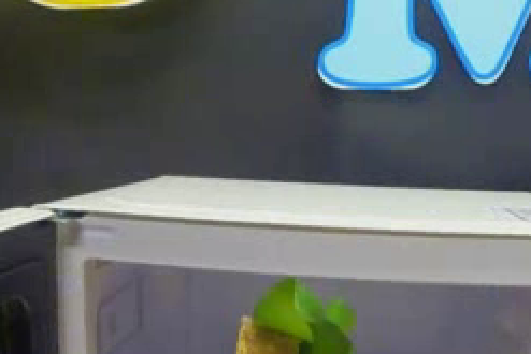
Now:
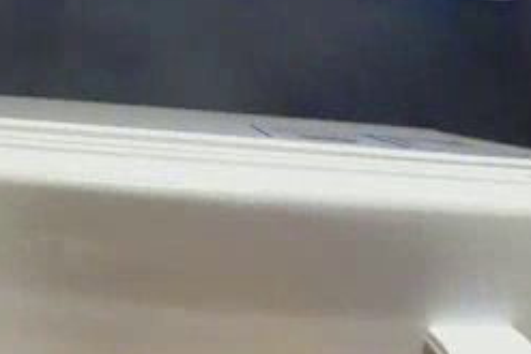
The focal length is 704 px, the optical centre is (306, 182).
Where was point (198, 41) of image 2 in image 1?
[444, 136]
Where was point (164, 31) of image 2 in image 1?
[418, 130]
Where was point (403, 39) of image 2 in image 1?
out of view
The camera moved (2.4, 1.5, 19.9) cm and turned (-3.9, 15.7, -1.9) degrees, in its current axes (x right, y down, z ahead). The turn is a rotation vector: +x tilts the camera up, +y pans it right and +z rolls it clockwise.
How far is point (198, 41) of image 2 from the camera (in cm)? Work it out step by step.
Match in image 1: (444, 136)
Lens distortion: too large to triangulate
Estimated depth ≈ 46.4 cm
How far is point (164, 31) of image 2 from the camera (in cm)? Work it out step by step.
Match in image 1: (418, 130)
Lens distortion: too large to triangulate
Estimated depth ≈ 46.1 cm
